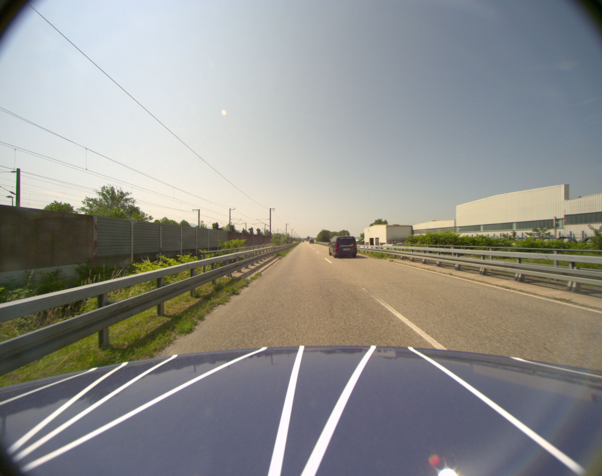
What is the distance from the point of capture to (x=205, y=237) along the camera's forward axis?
71.0 ft

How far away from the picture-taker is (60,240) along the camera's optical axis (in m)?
8.63

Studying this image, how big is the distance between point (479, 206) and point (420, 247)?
42352mm

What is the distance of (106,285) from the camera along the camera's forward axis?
936 cm

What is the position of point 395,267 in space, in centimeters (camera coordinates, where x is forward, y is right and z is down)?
(1315, 579, 170)

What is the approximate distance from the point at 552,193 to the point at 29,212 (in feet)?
184

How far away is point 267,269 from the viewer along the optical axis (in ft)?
40.6

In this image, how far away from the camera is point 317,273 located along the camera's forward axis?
11670 millimetres

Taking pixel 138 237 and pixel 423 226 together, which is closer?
pixel 138 237

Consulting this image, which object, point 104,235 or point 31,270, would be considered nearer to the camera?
point 31,270

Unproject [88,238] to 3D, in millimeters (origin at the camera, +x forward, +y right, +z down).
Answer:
(9794, -9884, -99)

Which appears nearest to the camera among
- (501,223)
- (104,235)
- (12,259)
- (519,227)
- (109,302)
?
(109,302)

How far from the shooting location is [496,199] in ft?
139

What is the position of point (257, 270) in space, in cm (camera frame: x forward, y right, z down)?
(1177, -249, 167)

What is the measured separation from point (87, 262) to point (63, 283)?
4.71 ft

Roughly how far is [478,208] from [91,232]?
2409 inches

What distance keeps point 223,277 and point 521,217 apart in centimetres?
5218

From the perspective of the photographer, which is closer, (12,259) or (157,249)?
(12,259)

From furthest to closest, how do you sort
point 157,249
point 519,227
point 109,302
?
point 519,227 > point 157,249 > point 109,302

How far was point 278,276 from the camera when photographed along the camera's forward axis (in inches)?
401

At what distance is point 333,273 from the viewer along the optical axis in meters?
11.4

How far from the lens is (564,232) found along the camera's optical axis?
3184 cm

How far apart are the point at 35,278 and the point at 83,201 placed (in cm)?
9450
